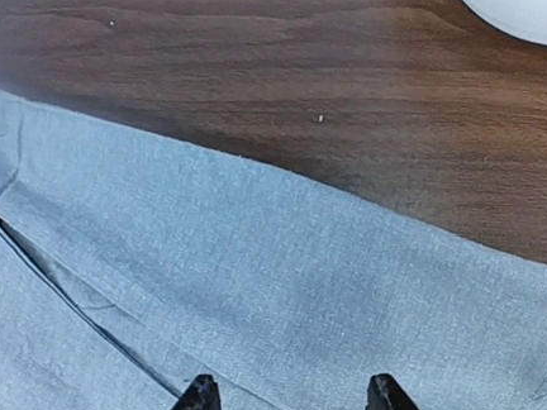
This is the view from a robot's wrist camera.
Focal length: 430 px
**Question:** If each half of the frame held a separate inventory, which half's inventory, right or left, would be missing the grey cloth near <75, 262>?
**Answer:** right

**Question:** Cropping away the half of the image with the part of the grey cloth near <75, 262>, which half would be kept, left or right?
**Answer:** right

